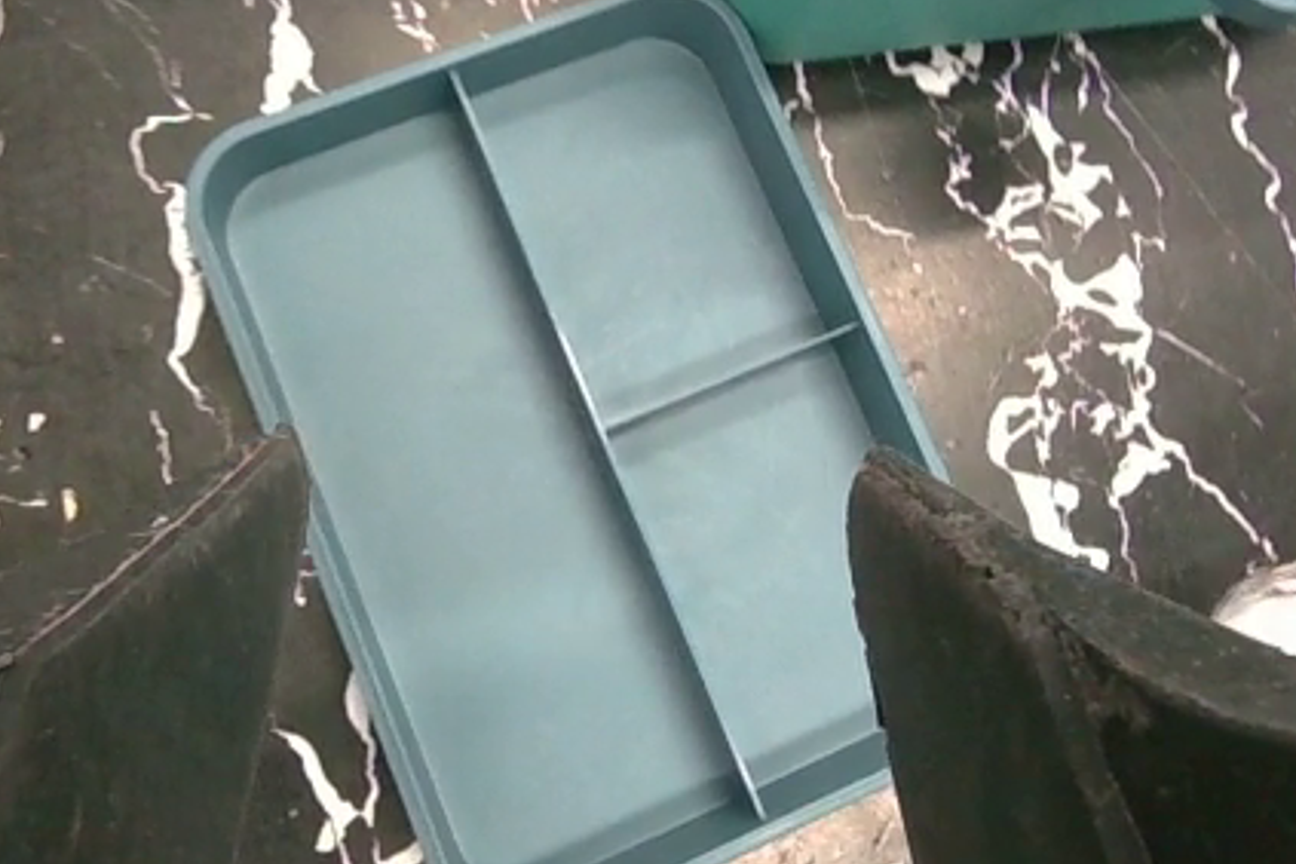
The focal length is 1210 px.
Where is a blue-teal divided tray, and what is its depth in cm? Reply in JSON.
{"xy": [534, 283], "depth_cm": 31.9}
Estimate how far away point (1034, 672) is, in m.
0.087
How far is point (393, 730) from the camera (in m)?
0.285
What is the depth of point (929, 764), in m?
0.114
